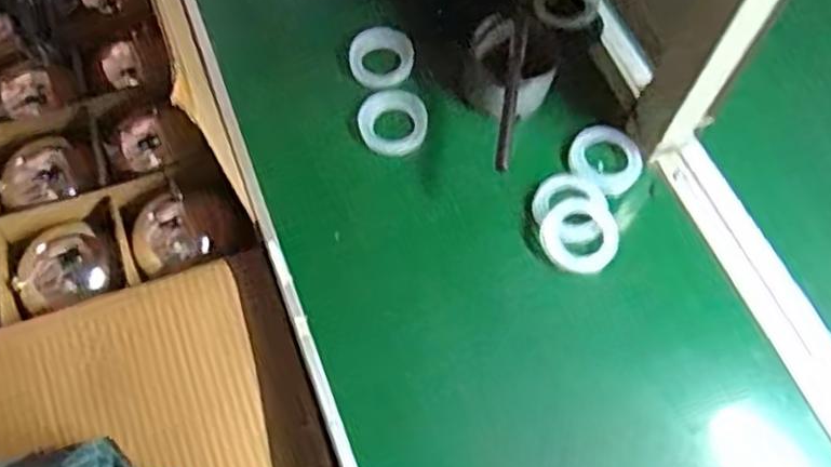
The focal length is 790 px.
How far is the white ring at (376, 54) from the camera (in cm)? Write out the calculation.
Opposite edges: (346, 57), (414, 57)
Actual size ≈ 6.1 cm
Apparent size = 414 − 346 = 68 px
Depth = focal length × actual size / apparent size = 790 × 6.1 / 68 = 70.9 cm
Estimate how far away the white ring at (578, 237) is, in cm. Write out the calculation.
Opposite edges: (537, 236), (620, 236)
Actual size ≈ 6.6 cm
Apparent size = 620 − 537 = 83 px
Depth = focal length × actual size / apparent size = 790 × 6.6 / 83 = 62.8 cm
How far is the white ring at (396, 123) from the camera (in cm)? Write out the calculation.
Opposite edges: (355, 123), (429, 123)
Actual size ≈ 6.4 cm
Apparent size = 429 − 355 = 74 px
Depth = focal length × actual size / apparent size = 790 × 6.4 / 74 = 68.3 cm
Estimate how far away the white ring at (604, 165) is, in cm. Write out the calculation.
Opposite edges: (573, 137), (638, 181)
Actual size ≈ 6.6 cm
Apparent size = √((638 − 573)² + (181 − 137)²) = 78 px
Depth = focal length × actual size / apparent size = 790 × 6.6 / 78 = 66.8 cm
